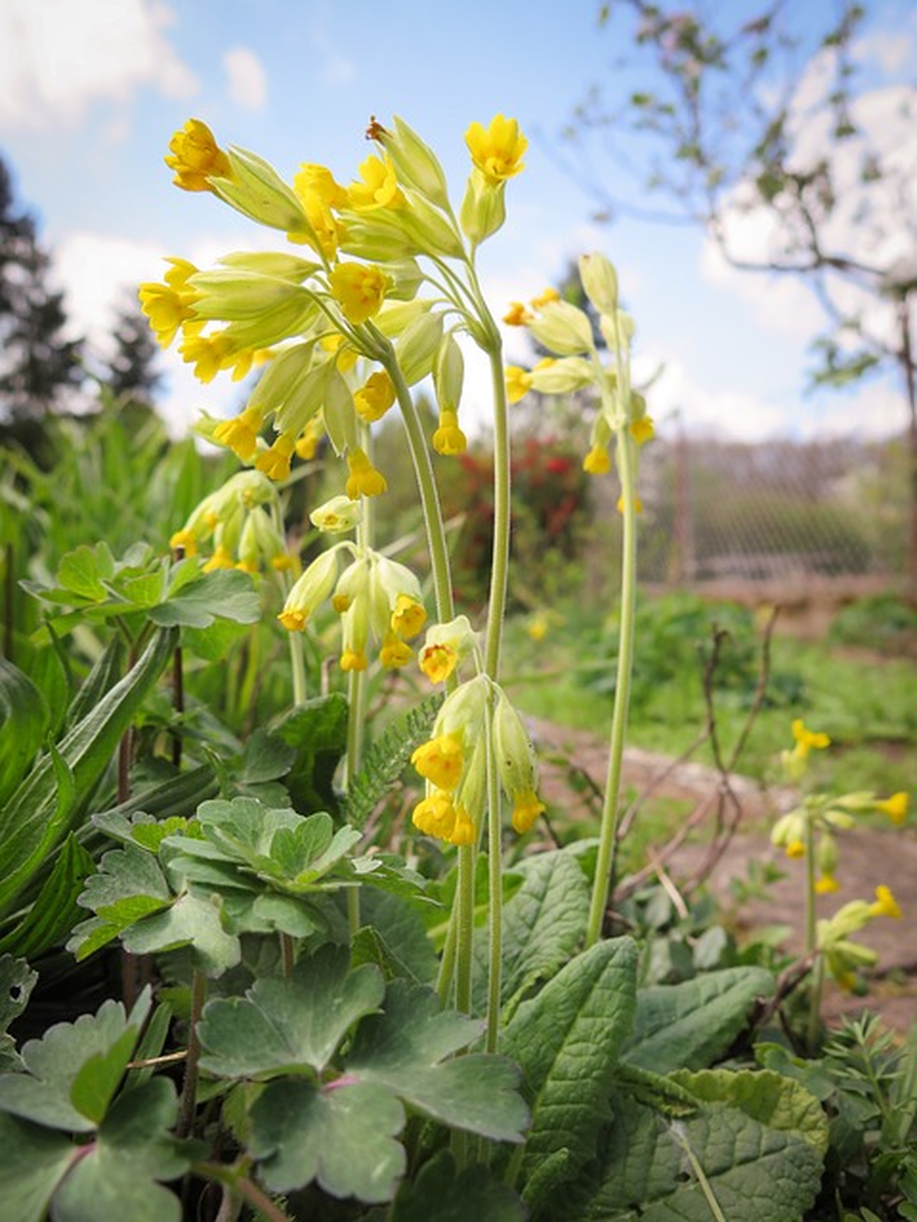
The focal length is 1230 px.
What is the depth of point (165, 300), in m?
0.271
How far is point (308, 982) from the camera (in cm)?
23.8
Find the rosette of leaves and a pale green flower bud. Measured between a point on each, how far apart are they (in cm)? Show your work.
Rosette of leaves: pixel (226, 881), depth ≈ 23.9 cm
Pale green flower bud: pixel (260, 193), depth ≈ 26.9 cm
Difference across the image ≈ 14.4 cm
Depth difference = 26.9 - 23.9 = 3.0 cm
Distance = √(difference across the image² + depth difference²) = √(14.4² + 3.0²) = 14.7 cm
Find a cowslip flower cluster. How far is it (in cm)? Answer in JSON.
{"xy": [335, 291], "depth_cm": 25.4}
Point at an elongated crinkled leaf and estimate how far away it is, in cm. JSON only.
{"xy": [572, 1058], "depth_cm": 29.5}
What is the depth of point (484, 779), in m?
0.269
